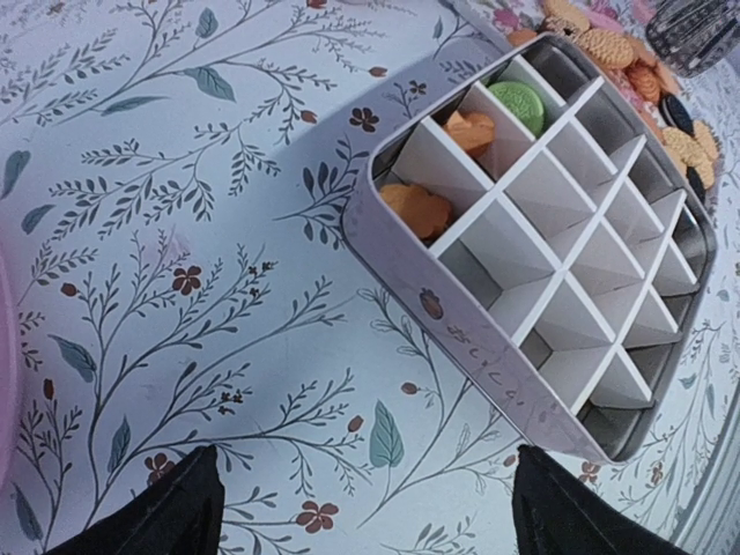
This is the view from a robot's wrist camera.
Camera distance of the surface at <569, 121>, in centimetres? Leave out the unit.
18.3
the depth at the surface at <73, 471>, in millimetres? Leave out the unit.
136
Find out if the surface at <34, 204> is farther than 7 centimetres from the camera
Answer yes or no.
Yes
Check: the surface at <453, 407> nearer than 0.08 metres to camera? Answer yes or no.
No
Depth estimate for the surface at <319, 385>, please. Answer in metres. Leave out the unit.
0.174
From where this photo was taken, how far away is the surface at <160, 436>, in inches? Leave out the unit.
6.0
